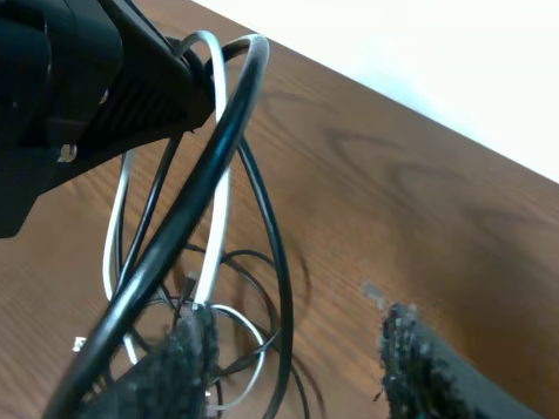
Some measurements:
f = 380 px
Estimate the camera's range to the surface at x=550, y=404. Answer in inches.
14.2in
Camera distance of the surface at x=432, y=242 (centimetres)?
43.5cm
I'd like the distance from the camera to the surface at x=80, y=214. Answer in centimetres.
44.0cm
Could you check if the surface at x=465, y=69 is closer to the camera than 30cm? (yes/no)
no
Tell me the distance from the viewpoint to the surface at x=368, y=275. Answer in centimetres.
41.5cm
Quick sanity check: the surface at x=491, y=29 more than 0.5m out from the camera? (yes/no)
no
